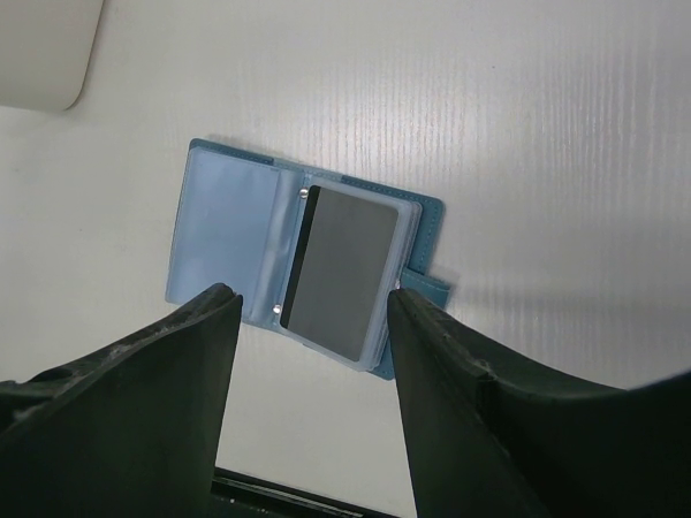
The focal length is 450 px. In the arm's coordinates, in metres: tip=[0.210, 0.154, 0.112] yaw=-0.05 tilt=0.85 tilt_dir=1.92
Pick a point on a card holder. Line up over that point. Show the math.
Card holder: pixel (242, 202)
Spot straight below the gripper: (387, 258)
Offset right in the picture ≈ -0.086 m
Offset up in the picture ≈ 0.028 m
Picture right, in the arm's axes = (cos(yaw), sin(yaw)) = (cos(-0.05), sin(-0.05)) = (0.999, -0.050)
Picture up, in the arm's axes = (-sin(yaw), cos(yaw)) = (0.050, 0.999)
Move = offset right * picture right + offset up * picture up = -0.086 * (0.999, -0.050) + 0.028 * (0.050, 0.999) = (-0.085, 0.032) m
Target = tip + move = (0.210, 0.154) + (-0.085, 0.032) = (0.125, 0.186) m
Distance to move = sqrt((-0.085)^2 + 0.032^2) = 0.091 m
Lined up already (within 0.02 m)? 0.091 >= 0.02, so no
